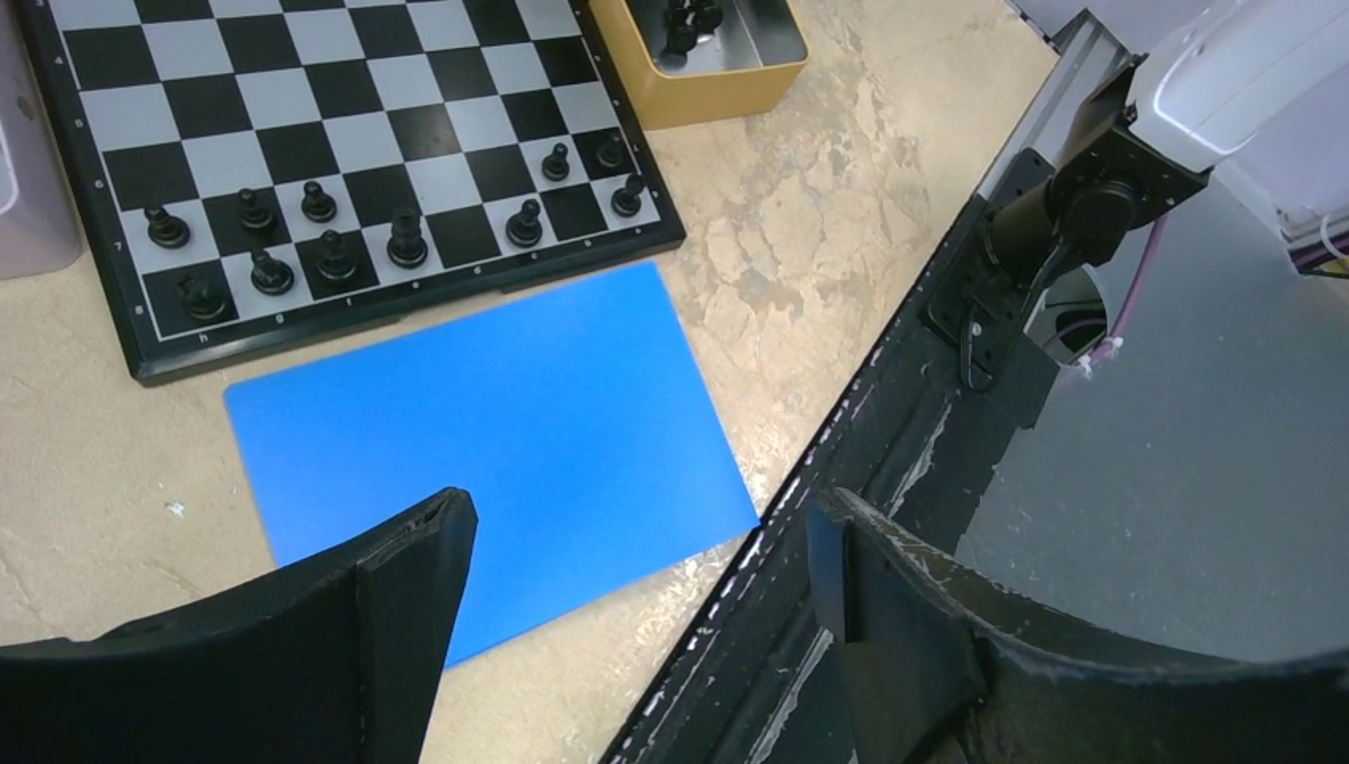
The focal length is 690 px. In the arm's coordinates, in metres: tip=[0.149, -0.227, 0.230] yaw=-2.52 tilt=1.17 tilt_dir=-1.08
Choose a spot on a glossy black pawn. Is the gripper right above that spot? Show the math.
Glossy black pawn: pixel (522, 226)
Going straight down, the gripper lands at: (532, 566)
Gap right in the picture ≈ -0.021 m
Gap up in the picture ≈ 0.174 m
Picture right, in the arm's axes = (cos(yaw), sin(yaw)) = (cos(-2.52), sin(-2.52)) = (-0.813, -0.582)
Picture up, in the arm's axes = (-sin(yaw), cos(yaw)) = (0.582, -0.813)
Move = gap right × picture right + gap up × picture up = -0.021 × (-0.813, -0.582) + 0.174 × (0.582, -0.813) = (0.118, -0.129) m
Target = tip + move = (0.149, -0.227) + (0.118, -0.129) = (0.267, -0.356) m
Distance to move = √(0.118² + (-0.129)²) = 0.175 m
Lined up (within 0.02 m)? 0.175 ≥ 0.02, so no
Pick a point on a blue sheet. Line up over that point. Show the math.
Blue sheet: pixel (536, 405)
Going straight down, the gripper lands at: (532, 566)
Gap right in the picture ≈ -0.004 m
Gap up in the picture ≈ 0.082 m
Picture right, in the arm's axes = (cos(yaw), sin(yaw)) = (cos(-2.52), sin(-2.52)) = (-0.813, -0.582)
Picture up, in the arm's axes = (-sin(yaw), cos(yaw)) = (0.582, -0.813)
Move = gap right × picture right + gap up × picture up = -0.004 × (-0.813, -0.582) + 0.082 × (0.582, -0.813) = (0.051, -0.064) m
Target = tip + move = (0.149, -0.227) + (0.051, -0.064) = (0.200, -0.291) m
Distance to move = √(0.051² + (-0.064)²) = 0.082 m
Lined up before the move (within 0.02 m)? 0.082 ≥ 0.02, so no
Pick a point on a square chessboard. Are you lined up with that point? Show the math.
Square chessboard: pixel (226, 102)
Going straight down, the gripper lands at: (532, 566)
Gap right in the picture ≈ -0.169 m
Gap up in the picture ≈ 0.216 m
Picture right, in the arm's axes = (cos(yaw), sin(yaw)) = (cos(-2.52), sin(-2.52)) = (-0.813, -0.582)
Picture up, in the arm's axes = (-sin(yaw), cos(yaw)) = (0.582, -0.813)
Move = gap right × picture right + gap up × picture up = -0.169 × (-0.813, -0.582) + 0.216 × (0.582, -0.813) = (0.263, -0.077) m
Target = tip + move = (0.149, -0.227) + (0.263, -0.077) = (0.412, -0.304) m
Distance to move = √(0.263² + (-0.077)²) = 0.274 m
Lined up (within 0.02 m)? 0.274 ≥ 0.02, so no
